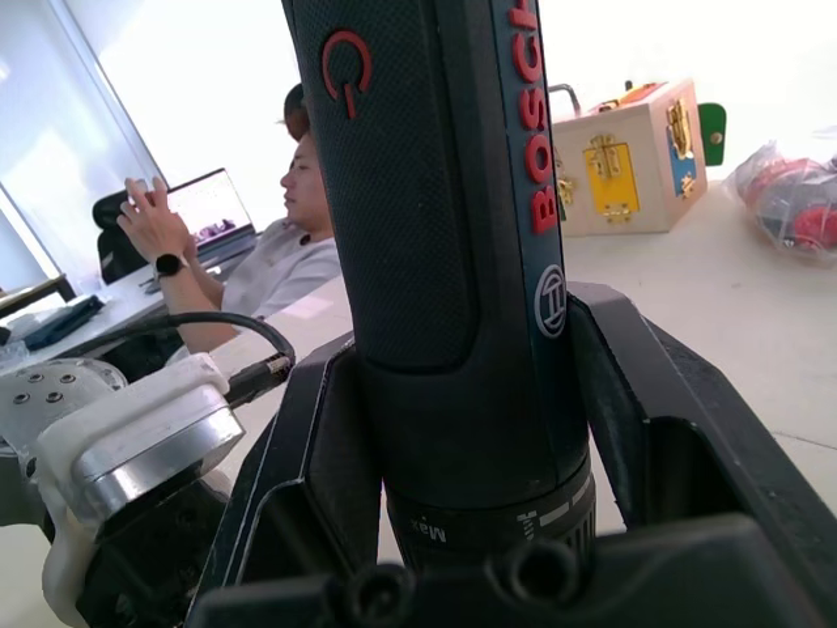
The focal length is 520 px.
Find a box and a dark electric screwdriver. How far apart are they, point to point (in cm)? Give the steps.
Box: pixel (629, 156), depth ≈ 49.7 cm
Dark electric screwdriver: pixel (428, 105), depth ≈ 6.3 cm
Offset across the image ≈ 23.7 cm
Depth offset = 49.7 - 6.3 = 43.4 cm
Straight-line distance = √(offset across the image² + depth offset²) = √(23.7² + 43.4²) = 49.4 cm
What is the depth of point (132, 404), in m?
0.122
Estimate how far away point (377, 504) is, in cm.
8.6
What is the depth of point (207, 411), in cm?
12.7
